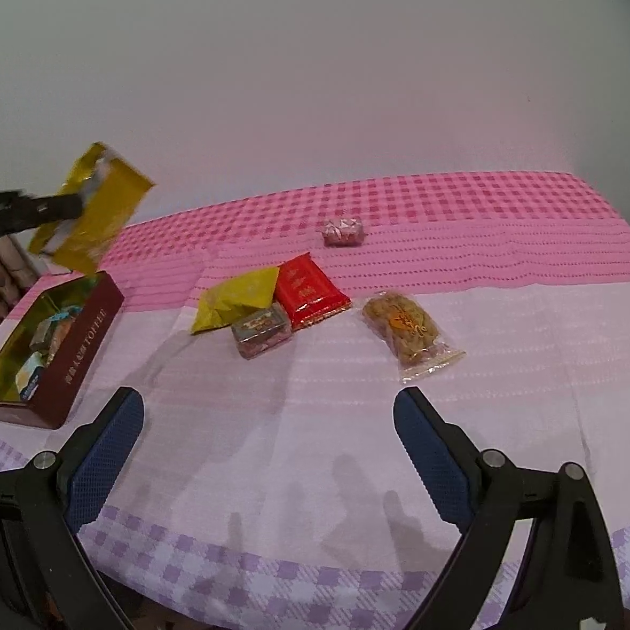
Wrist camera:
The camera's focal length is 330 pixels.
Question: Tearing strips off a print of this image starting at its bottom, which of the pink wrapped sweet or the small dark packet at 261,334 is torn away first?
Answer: the small dark packet

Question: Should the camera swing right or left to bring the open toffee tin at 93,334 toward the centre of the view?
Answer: left

